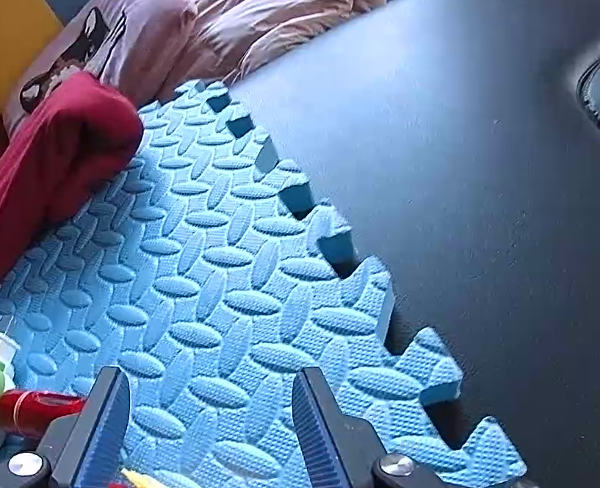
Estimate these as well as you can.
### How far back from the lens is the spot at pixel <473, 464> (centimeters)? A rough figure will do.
14

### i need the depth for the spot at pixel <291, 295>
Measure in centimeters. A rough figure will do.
21

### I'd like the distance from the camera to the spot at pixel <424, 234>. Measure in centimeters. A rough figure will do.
22

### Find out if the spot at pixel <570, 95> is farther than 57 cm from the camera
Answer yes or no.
no

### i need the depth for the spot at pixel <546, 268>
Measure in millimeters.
191

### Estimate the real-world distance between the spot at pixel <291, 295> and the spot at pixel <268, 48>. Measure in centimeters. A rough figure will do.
30

